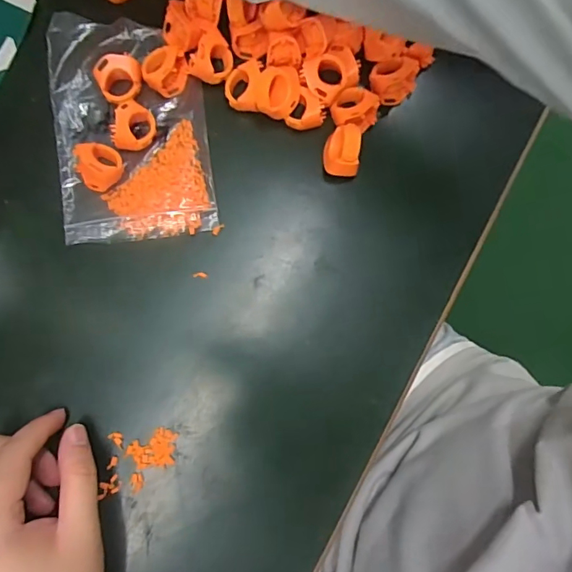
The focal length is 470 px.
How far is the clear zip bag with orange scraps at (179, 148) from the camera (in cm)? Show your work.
Opposite edges: (122, 18), (146, 239)
Physical span ≈ 14.3 cm
Span in the image = √((146 - 122)² + (239 - 18)²) = 222 px
Depth = focal length × physical span / span in the image = 470 × 14.3 / 222 = 30.3 cm
